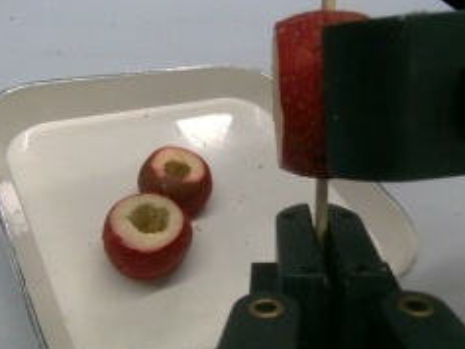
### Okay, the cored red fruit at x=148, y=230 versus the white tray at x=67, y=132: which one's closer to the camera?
The cored red fruit is the nearer one.

